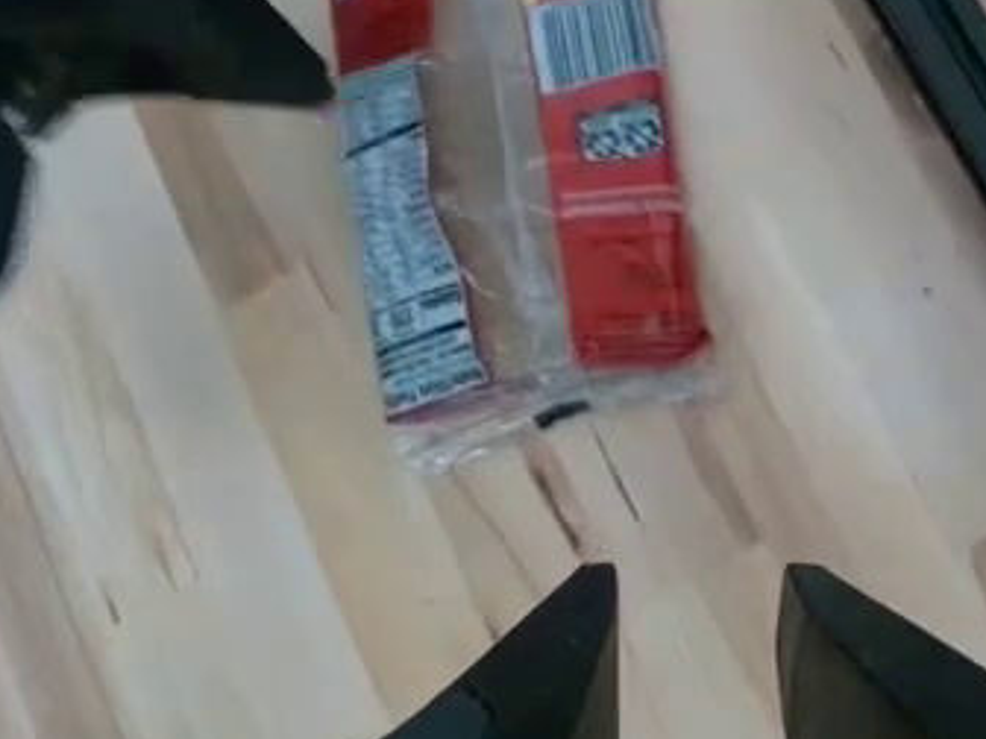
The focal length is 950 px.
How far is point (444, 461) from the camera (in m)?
0.292
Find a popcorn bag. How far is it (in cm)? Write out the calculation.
Pixel: (512, 151)
Opposite edges: (351, 201), (673, 150)
Size in the image = sqrt((673 - 351)**2 + (201 - 150)**2) = 326 px
Actual size ~ 10.0 cm
Depth = focal length * actual size / size in the image = 950 * 10.0 / 326 = 29.1 cm
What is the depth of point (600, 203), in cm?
27.1
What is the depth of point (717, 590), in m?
0.265
